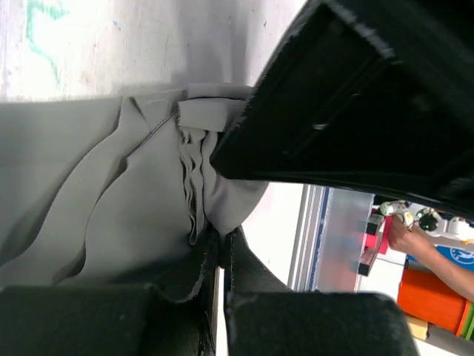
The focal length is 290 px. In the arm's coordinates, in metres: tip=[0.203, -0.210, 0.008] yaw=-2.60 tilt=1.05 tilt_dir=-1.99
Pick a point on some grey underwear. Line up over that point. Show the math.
Grey underwear: pixel (112, 208)
Going straight down, the gripper lands at: (215, 224)
Gap right in the image: about -0.058 m
Gap up in the image: about 0.031 m
Image right, in the arm's axes = (cos(yaw), sin(yaw)) = (cos(-2.60), sin(-2.60)) = (-0.857, -0.516)
Image up, in the arm's axes = (-sin(yaw), cos(yaw)) = (0.516, -0.857)
Move = gap right * image right + gap up * image up = -0.058 * (-0.857, -0.516) + 0.031 * (0.516, -0.857) = (0.066, 0.003) m
New position = tip + move = (0.203, -0.210) + (0.066, 0.003) = (0.269, -0.207) m
Length of the move = sqrt(0.066^2 + 0.003^2) = 0.066 m
Lined up to begin with (within 0.02 m)? 0.066 >= 0.02, so no
